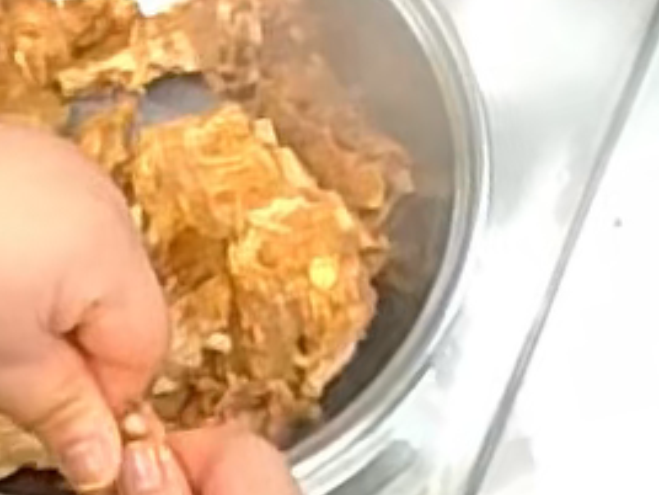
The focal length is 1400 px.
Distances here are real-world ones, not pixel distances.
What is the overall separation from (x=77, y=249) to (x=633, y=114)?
36.1 cm

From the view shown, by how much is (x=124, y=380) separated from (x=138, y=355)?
0.011 meters

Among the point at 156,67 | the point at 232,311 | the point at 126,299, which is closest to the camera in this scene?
the point at 126,299

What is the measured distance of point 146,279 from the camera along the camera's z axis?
1.320 ft

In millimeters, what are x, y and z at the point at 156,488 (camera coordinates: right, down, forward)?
(-51, 71, 414)

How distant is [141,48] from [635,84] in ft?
0.789

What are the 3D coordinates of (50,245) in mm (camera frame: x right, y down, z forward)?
(-77, -1, 384)

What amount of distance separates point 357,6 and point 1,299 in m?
0.347

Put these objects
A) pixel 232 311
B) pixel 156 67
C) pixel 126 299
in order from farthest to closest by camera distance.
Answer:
pixel 156 67, pixel 232 311, pixel 126 299

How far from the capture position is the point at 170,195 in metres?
0.612

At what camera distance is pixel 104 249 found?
390 millimetres

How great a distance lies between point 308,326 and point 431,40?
13.7 centimetres

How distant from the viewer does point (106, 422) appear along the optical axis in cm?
41.4

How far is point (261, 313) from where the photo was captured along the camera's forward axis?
603 mm

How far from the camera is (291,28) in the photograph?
0.668m

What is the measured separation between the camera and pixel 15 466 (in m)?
0.573

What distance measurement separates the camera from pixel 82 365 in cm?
41.7

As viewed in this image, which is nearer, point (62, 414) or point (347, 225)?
point (62, 414)

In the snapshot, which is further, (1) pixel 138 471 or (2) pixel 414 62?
(2) pixel 414 62

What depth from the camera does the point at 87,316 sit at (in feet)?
1.313

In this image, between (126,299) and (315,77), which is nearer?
(126,299)

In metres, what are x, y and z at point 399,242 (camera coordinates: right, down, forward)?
(0.033, -0.002, 0.664)

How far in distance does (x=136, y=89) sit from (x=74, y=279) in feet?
0.987
